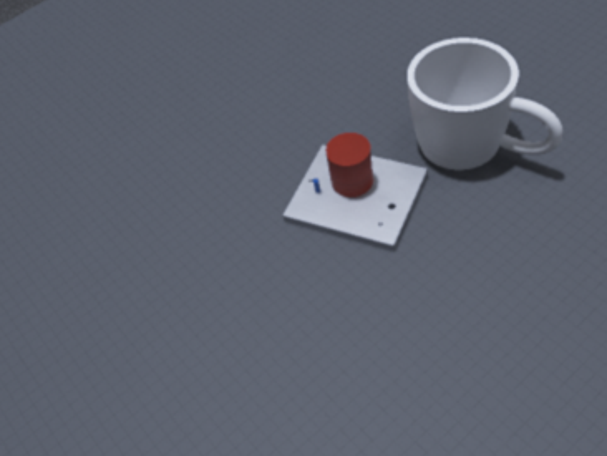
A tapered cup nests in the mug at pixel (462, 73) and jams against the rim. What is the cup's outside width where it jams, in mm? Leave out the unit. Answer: 72
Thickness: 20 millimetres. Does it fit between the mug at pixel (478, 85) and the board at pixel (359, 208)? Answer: Nope.
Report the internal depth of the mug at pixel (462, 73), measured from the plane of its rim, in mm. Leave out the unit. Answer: 70
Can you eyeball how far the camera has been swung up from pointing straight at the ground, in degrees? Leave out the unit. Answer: 38
